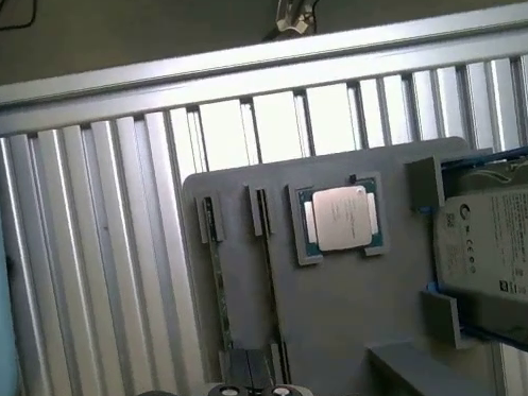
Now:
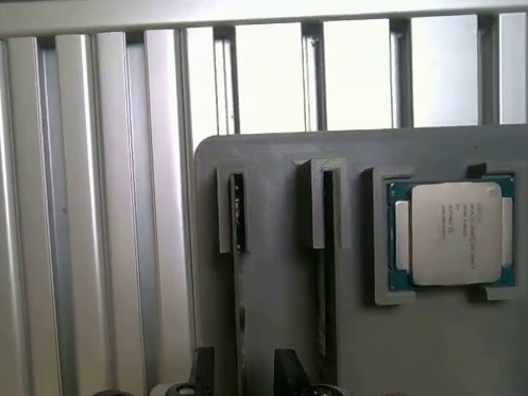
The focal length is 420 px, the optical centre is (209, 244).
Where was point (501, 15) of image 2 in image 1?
[361, 81]
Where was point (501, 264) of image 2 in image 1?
[372, 233]
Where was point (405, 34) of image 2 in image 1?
[304, 98]
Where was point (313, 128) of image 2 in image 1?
[255, 162]
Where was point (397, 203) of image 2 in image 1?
[305, 203]
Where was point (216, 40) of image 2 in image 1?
[189, 115]
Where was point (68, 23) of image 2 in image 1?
[96, 115]
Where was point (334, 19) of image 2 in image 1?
[258, 95]
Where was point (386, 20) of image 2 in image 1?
[290, 92]
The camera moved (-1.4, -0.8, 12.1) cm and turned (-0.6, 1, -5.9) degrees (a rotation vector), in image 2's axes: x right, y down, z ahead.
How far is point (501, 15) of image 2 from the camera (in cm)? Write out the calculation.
In image 1: (361, 81)
Lens distortion: small
Corrected for the turn = (361, 81) rotated by (0.6, -1, 5.9) degrees = (369, 93)
Shift in x = 369 − 501 = -132 px
Pixels from centre = 369 − 209 = 160 px
Depth = (focal length × move right − pixels from centre × move ahead) / shift = (420 × (-1.4) − 160 × 12.1) / (-132) = (-588 − 1936) / (-132) = -2524 / (-132) = 19.1 cm
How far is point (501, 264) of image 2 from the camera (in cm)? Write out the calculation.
In image 1: (372, 233)
Lens distortion: small
Corrected for the turn = (372, 233) rotated by (0.6, -1, 5.9) degrees = (364, 245)
Shift in x = 364 − 501 = -137 px
Pixels from centre = 364 − 209 = 155 px
Depth = (focal length × move right − pixels from centre × move ahead) / shift = (420 × (-1.4) − 155 × 12.1) / (-137) = (-588 − 1875.5) / (-137) = -2463.5 / (-137) = 18.0 cm
